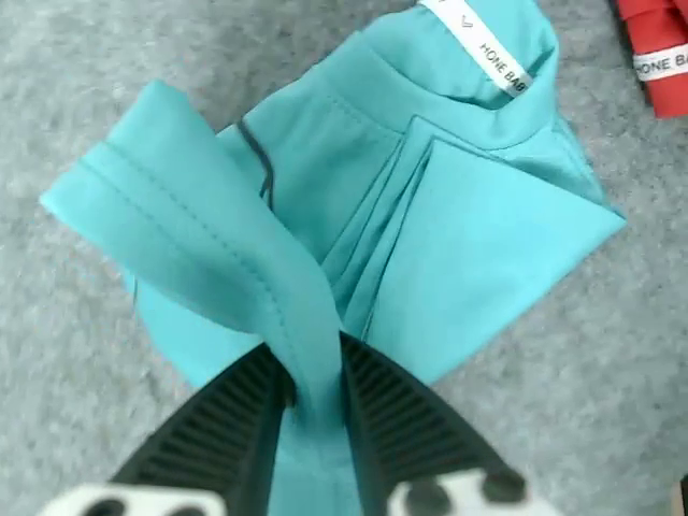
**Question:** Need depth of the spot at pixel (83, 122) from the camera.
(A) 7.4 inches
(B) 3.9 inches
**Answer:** A

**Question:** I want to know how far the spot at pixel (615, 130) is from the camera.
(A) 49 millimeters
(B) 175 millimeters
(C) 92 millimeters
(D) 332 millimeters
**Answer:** B

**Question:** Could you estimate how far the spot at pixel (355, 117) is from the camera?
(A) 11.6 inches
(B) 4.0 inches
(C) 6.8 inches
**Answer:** C

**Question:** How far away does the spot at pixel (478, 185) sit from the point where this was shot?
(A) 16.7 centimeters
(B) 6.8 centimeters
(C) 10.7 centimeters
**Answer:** A

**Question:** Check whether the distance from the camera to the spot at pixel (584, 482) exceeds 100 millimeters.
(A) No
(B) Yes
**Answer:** B

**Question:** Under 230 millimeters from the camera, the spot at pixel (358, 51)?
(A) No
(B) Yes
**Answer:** B

